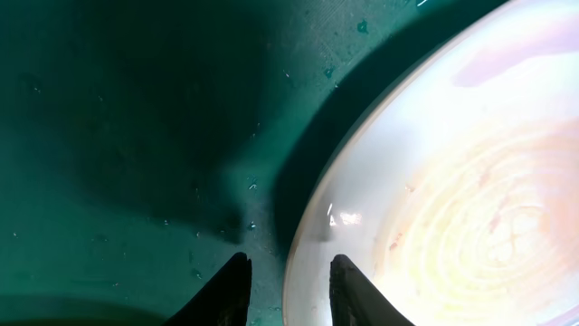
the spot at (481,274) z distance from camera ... 12.1 cm
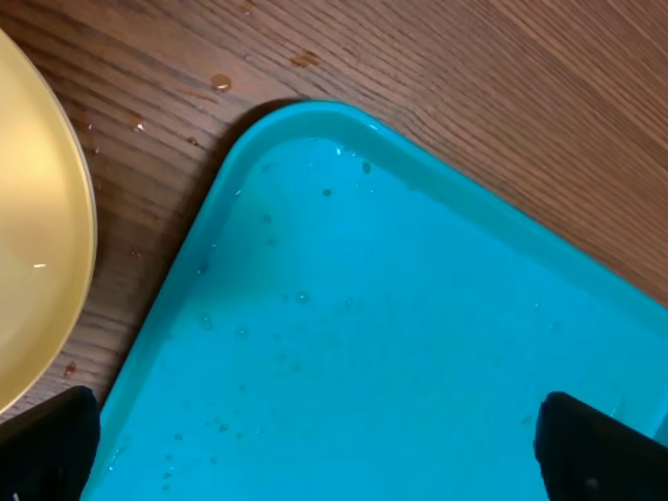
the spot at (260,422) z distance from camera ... 23.2 cm
